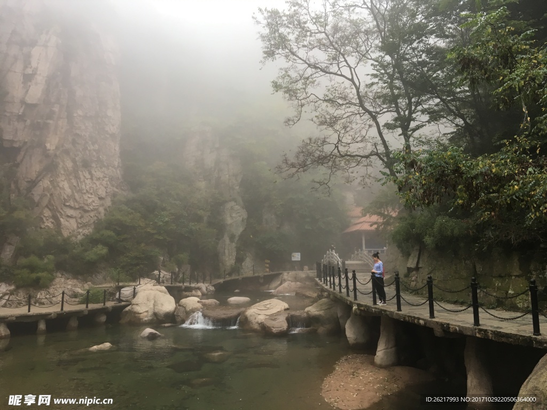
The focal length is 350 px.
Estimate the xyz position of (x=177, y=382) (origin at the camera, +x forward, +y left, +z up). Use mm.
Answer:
(9312, 2581, -4781)

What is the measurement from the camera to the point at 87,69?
31344 millimetres

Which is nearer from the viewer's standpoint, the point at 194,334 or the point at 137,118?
the point at 194,334

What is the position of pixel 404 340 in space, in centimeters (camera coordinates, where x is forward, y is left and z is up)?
(1026, -387, -401)

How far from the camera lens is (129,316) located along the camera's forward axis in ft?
56.2

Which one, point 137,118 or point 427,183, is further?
point 137,118

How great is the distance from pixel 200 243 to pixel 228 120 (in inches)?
769

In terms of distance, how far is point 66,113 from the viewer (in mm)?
27359

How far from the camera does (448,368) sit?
9164mm

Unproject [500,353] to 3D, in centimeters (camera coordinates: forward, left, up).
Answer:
(789, -518, -339)

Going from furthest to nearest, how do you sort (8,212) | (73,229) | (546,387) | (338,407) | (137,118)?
1. (137,118)
2. (73,229)
3. (8,212)
4. (338,407)
5. (546,387)

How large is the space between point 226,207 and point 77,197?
12506mm

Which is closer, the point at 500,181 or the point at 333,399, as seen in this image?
the point at 500,181

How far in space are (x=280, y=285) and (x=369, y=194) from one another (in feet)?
68.7

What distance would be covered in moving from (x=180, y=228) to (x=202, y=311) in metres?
11.7

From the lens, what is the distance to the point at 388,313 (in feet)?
29.0

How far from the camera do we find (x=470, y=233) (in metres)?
9.37

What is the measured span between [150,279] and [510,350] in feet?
69.4

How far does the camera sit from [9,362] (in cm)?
1078

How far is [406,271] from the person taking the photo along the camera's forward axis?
534 inches

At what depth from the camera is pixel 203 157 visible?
37.1 meters

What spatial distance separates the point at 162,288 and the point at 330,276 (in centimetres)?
971

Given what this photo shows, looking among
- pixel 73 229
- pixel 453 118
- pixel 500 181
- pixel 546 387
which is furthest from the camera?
pixel 73 229
